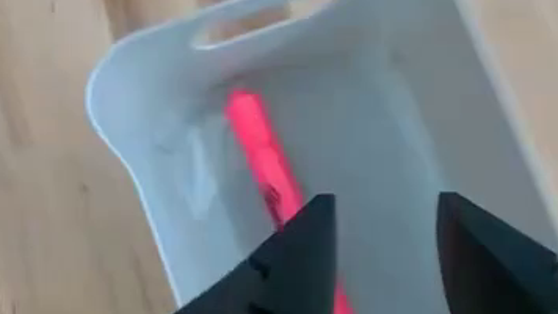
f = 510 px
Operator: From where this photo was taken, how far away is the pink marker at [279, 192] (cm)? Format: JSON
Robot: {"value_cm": 23}
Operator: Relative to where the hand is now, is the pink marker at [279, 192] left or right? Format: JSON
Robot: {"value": "left"}
